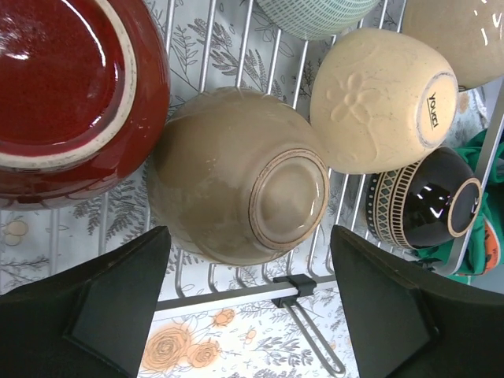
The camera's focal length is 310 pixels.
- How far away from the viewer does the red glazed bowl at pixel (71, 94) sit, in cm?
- ~9.2 cm.
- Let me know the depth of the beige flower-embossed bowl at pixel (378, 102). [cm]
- ~19.6 cm.
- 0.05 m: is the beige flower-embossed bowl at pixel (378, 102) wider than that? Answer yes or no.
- Yes.
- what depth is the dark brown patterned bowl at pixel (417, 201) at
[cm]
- ~25.7 cm.
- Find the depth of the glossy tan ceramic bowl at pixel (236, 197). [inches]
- ~5.4 in.
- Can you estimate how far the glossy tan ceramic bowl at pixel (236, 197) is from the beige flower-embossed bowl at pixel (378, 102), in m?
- ~0.121 m.
